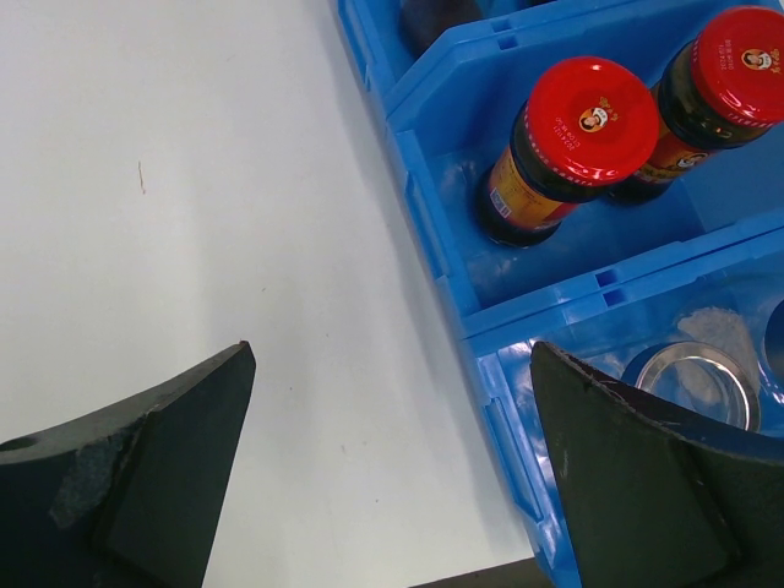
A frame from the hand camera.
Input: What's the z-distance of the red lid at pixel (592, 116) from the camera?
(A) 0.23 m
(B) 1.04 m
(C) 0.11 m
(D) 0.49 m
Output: A
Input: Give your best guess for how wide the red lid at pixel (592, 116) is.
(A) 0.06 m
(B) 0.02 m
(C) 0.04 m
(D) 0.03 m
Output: A
